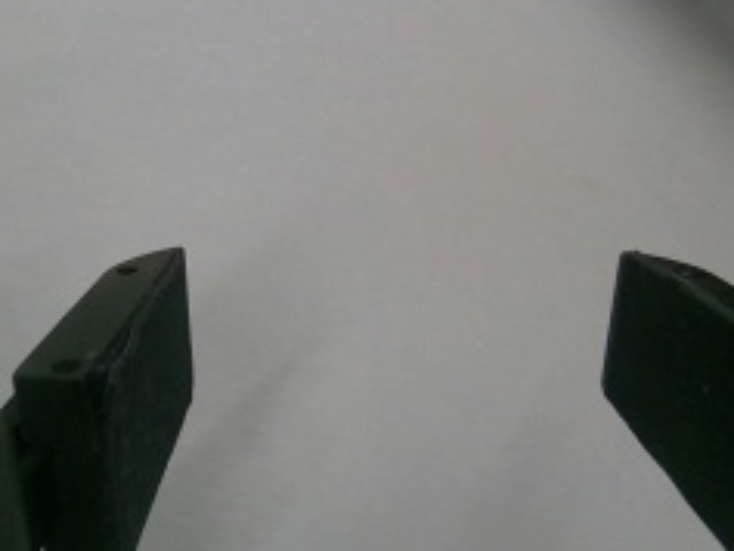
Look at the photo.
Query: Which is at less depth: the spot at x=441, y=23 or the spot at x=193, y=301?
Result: Looking at the spot at x=441, y=23 and the spot at x=193, y=301, the camera sits closer to the spot at x=193, y=301.
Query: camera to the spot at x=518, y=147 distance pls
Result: The spot at x=518, y=147 lies at roughly 24.7 cm from the camera.
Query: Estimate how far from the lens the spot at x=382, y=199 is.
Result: The distance between the lens and the spot at x=382, y=199 is 21.0 cm.
